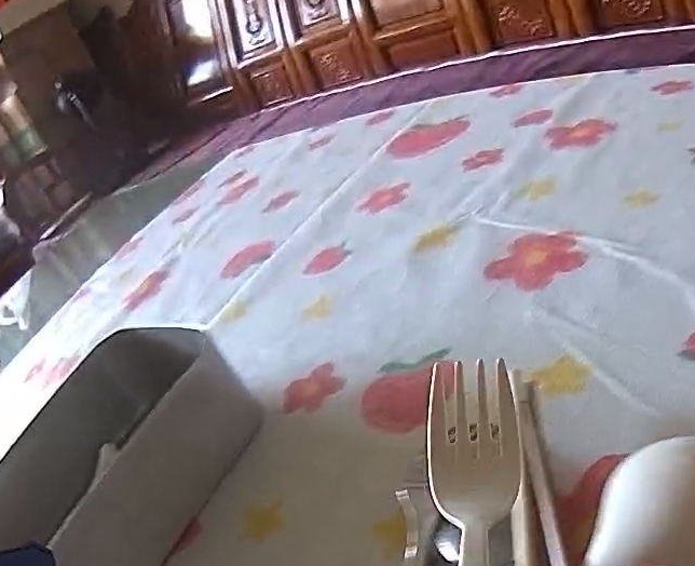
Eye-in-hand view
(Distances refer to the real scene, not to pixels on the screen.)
**How far is the spot at (42,38) away from the spot at (22,507)? Tell me briefly.**
Best guess: 200.7 centimeters.

**What is the Euclidean distance between the spot at (581,501) and the spot at (473,111)? Tell me briefly.**
46.7 centimeters

**camera to the spot at (473,111) distance pls
Tell me briefly.**
61.1 centimeters, roughly.

**What distance separates the spot at (518,145) from the camera? Tell me briefly.**
Close to 50.0 centimeters.

**Measure the straight-line distance from the spot at (518,145) to the spot at (277,202). Tell me briefly.**
That's roughly 23.7 centimeters.

**Range to the spot at (42,38)? Tell me briefly.**
191.5 centimeters or so.

**Tell me the distance from the viewpoint to the spot at (277,202). Tell me briefly.**
Maybe 63.1 centimeters.

